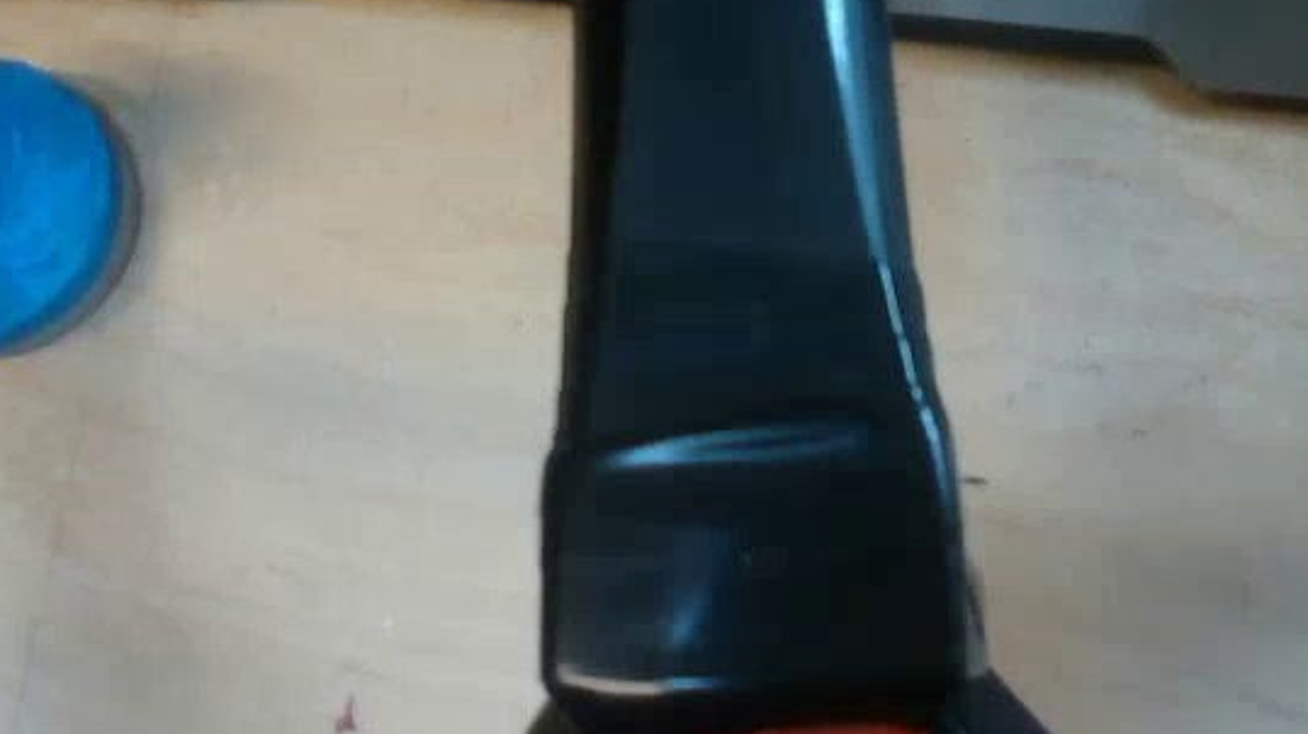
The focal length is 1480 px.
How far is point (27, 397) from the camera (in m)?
0.252
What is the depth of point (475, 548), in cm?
23.9
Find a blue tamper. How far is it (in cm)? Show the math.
Location: (18, 207)
Edge pixels: (37, 66), (37, 346)
Span in the image = 346 - 66 = 280 px
Physical span ≈ 4.7 cm
Depth = focal length * physical span / span in the image = 1480 * 4.7 / 280 = 24.8 cm
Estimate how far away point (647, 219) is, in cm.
9.2
